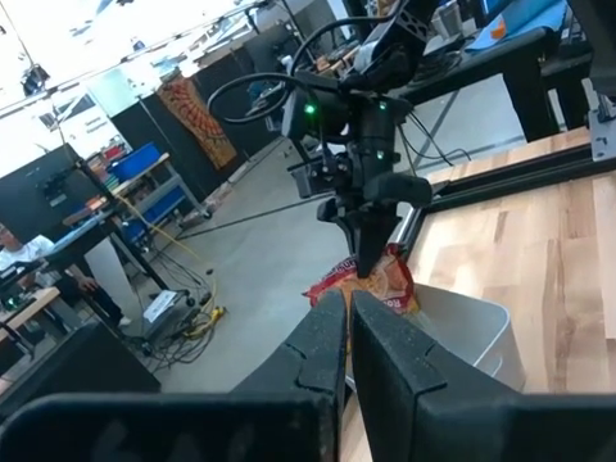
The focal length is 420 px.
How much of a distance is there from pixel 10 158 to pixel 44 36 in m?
1.432

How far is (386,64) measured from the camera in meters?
0.449

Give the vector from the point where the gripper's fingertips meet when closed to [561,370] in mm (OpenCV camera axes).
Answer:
(237, 116, 291)

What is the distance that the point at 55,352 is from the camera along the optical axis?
7.651ft

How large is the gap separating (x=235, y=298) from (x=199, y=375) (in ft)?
2.607

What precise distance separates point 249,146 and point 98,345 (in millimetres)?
4723

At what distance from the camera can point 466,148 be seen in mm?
3263

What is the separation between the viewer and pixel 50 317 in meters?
2.763

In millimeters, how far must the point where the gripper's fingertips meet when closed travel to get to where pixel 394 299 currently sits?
373

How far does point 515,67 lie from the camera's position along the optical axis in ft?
3.206

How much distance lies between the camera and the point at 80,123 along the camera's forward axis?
4924 mm

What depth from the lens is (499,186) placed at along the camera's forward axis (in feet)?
2.360

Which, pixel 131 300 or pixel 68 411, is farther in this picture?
pixel 131 300

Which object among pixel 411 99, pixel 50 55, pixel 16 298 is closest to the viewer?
pixel 411 99

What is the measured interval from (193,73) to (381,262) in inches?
234.72

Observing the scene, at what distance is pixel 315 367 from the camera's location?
65 millimetres

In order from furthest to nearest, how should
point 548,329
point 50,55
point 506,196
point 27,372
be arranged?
point 50,55 > point 27,372 > point 506,196 > point 548,329

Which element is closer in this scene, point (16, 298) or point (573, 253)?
point (573, 253)

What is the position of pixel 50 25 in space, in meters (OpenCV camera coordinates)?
(-2.921, -2.339, 4.701)

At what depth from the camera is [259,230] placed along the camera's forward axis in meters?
4.369

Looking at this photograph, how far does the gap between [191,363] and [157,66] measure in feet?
14.203

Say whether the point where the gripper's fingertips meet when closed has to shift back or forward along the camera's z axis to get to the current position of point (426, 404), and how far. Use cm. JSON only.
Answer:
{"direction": "back", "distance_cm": 5.5}

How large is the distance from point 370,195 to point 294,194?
4.387 meters

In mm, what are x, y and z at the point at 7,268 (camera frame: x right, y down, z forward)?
(-2108, 265, 2888)

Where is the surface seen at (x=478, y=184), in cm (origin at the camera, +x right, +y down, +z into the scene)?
(31.8, -8.8, 77.5)

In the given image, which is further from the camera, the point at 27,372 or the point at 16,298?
the point at 16,298

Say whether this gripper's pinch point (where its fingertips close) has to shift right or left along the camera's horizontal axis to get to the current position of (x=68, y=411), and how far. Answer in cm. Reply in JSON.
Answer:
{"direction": "left", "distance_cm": 3.1}
